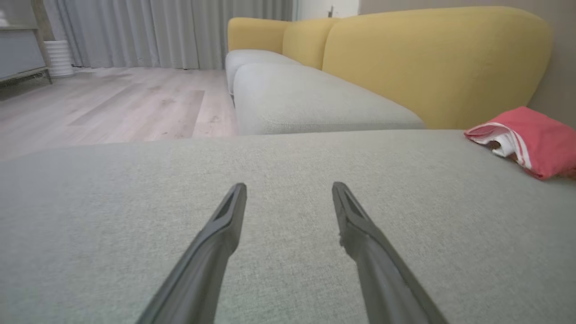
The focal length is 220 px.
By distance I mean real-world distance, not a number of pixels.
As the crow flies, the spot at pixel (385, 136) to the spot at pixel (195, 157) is 33.3 cm.
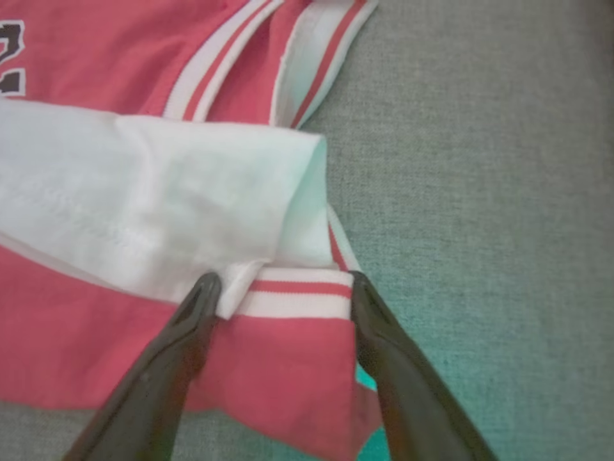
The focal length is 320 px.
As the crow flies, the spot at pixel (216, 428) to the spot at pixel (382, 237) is 8.3 cm.
